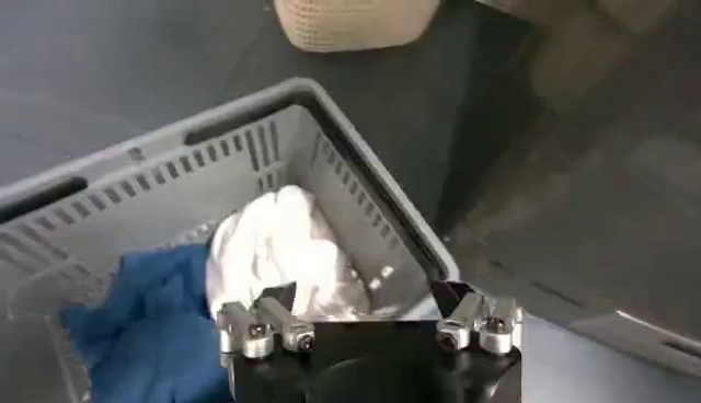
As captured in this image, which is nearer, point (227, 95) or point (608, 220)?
point (608, 220)

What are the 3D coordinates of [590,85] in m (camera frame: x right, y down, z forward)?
(0.196, -0.098, 0.293)

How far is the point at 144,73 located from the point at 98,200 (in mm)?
506

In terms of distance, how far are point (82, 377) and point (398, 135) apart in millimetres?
645

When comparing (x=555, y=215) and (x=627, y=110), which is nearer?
(x=627, y=110)

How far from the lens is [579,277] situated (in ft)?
1.479

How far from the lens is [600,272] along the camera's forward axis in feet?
1.390

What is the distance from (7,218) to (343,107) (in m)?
0.583

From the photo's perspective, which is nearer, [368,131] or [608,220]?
[608,220]

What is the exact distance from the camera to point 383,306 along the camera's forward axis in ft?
1.595

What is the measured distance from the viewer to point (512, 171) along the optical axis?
0.409 m

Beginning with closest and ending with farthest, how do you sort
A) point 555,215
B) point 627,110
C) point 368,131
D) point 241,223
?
1. point 627,110
2. point 555,215
3. point 241,223
4. point 368,131

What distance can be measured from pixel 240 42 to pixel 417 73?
432 mm

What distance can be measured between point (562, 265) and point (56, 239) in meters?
0.594

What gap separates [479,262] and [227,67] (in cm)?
68.2

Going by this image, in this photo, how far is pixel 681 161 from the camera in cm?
27.7

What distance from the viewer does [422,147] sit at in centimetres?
75.0

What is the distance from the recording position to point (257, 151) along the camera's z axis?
0.506 m

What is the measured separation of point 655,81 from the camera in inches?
9.90

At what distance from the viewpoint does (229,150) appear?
474mm

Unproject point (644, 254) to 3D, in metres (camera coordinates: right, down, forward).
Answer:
(0.304, 0.050, 0.372)

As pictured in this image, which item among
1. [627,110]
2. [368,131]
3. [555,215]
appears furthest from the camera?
[368,131]

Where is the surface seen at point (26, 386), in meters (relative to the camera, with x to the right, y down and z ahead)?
(-0.341, 0.189, 0.379)
